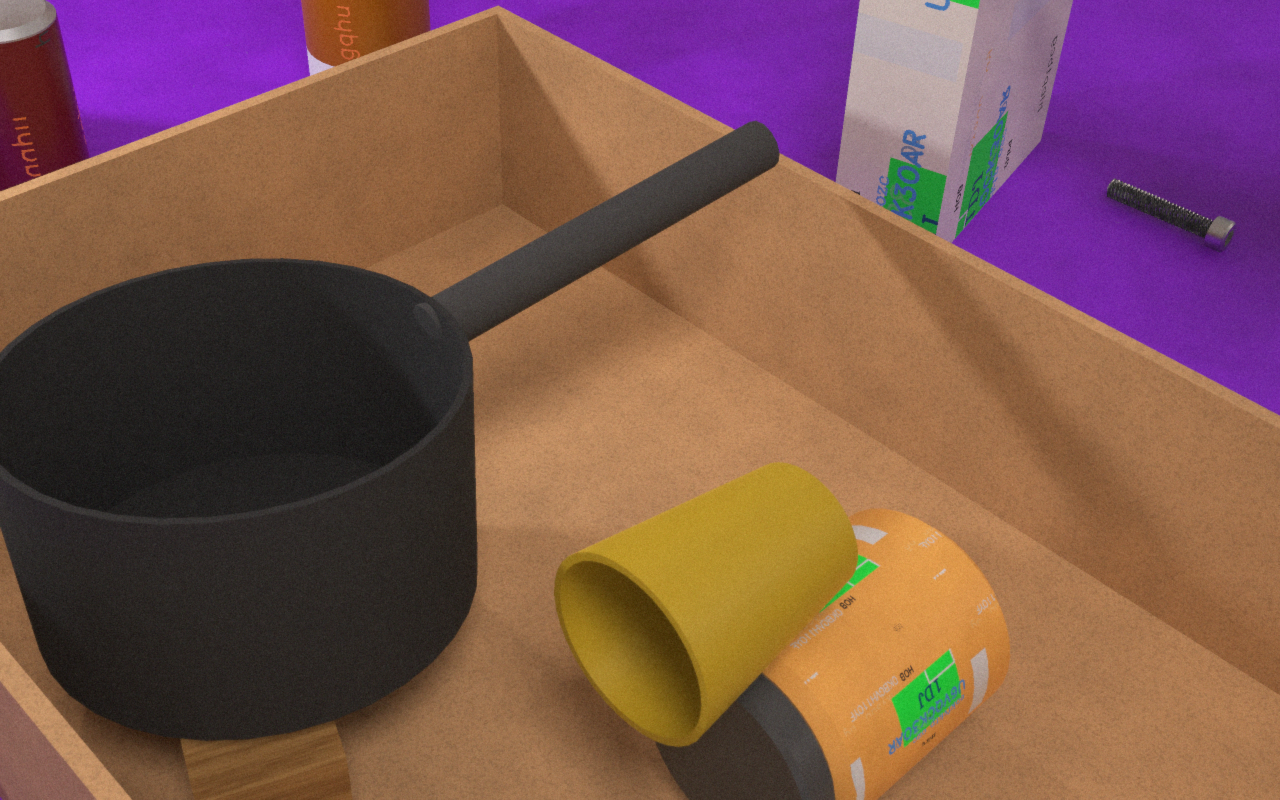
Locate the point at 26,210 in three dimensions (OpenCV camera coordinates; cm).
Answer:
(-26.4, -8.2, 65.4)

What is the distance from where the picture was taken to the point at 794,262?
0.708 m

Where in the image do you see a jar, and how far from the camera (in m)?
[860, 678], 0.509 m

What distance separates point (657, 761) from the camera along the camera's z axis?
57.5 cm

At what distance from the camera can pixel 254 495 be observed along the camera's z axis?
0.622 meters

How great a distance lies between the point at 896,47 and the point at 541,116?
188 mm

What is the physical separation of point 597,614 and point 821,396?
0.266 metres

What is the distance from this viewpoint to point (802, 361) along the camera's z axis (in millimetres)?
735

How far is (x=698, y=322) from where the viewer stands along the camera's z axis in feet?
2.566

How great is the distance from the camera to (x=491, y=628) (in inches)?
24.54

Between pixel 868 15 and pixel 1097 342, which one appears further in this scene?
pixel 868 15

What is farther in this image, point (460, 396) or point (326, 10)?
point (326, 10)

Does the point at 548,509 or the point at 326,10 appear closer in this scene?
the point at 548,509

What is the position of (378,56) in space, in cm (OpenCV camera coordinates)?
(-13.0, -17.0, 75.3)

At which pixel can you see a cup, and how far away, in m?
(713, 591), 0.455 m

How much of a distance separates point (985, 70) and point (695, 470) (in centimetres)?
26.9

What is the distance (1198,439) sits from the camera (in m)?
0.584

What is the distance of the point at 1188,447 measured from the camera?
1.932 feet

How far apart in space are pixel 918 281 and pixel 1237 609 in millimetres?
186
